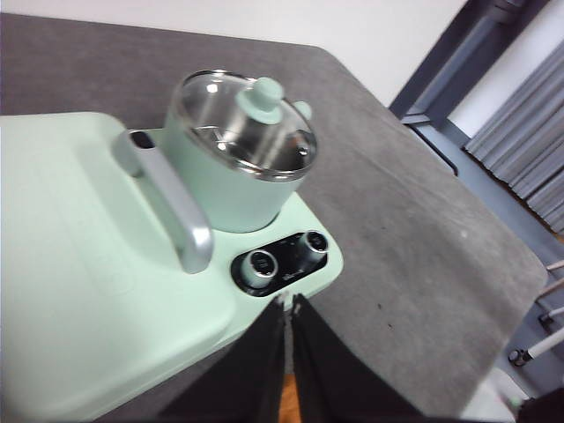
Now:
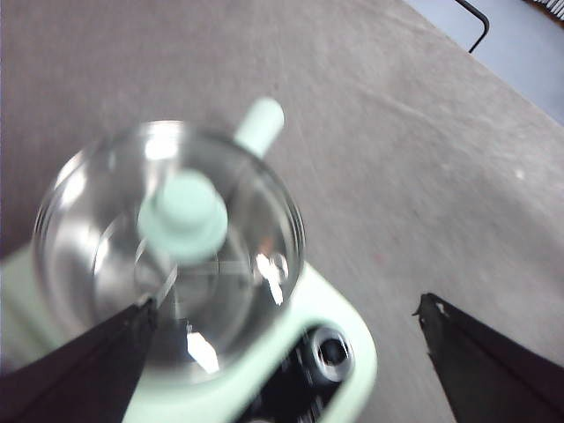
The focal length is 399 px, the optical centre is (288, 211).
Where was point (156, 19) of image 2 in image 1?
[229, 70]
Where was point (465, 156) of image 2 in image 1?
[424, 210]
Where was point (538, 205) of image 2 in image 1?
[475, 257]
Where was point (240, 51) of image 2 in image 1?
hidden
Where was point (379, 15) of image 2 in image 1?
[376, 117]
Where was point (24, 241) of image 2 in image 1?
hidden
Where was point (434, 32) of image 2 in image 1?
[413, 138]
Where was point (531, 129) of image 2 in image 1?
[476, 213]
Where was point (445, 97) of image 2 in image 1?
[415, 174]
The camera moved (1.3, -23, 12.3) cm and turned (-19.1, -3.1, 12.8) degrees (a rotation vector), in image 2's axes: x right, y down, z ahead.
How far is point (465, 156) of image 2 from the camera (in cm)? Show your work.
In image 1: (424, 210)
Lens distortion: small
Without the rotation = (424, 210) rotated by (19.1, 3.1, -12.8) degrees = (440, 35)
Shift in y = 35 − 156 = -121 px
Pixels from centre = 35 − 211 = -176 px
Depth = (focal length × move down − pixels from centre × move ahead) / shift = (399 × (-23) − (-176) × 12.3) / (-121) = (-9177 − (-2164.8)) / (-121) = -7012.2 / (-121) = 58.0 cm
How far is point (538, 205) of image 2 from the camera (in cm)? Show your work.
In image 1: (475, 257)
Lens distortion: small
Without the rotation = (475, 257) rotated by (19.1, 3.1, -12.8) degrees = (500, 74)
Shift in y = 74 − 205 = -131 px
Pixels from centre = 74 − 211 = -137 px
Depth = (focal length × move down − pixels from centre × move ahead) / shift = (399 × (-23) − (-137) × 12.3) / (-131) = (-9177 − (-1685.1)) / (-131) = -7491.9 / (-131) = 57.2 cm
